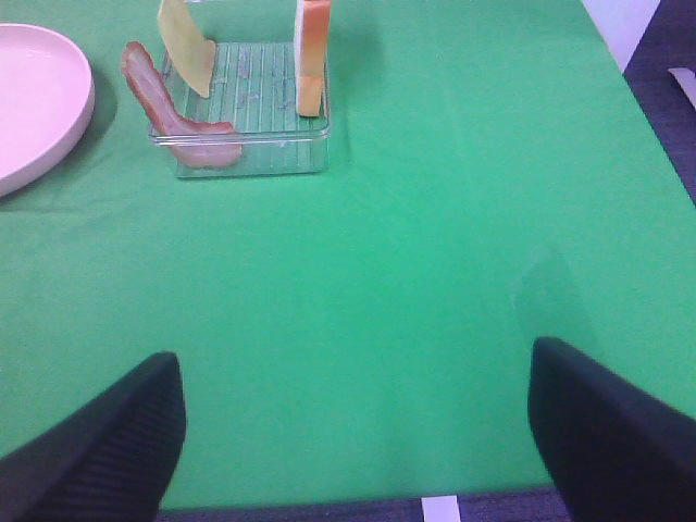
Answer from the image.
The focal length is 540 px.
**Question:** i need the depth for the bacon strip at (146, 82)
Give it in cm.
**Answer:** 39.1 cm.

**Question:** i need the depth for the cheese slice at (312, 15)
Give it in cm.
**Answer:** 38.6 cm.

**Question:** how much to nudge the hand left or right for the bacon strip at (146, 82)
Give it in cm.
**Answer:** 13.8 cm to the left.

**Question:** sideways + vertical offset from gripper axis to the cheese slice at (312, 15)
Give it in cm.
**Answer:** 1.8 cm to the left, 8.3 cm up.

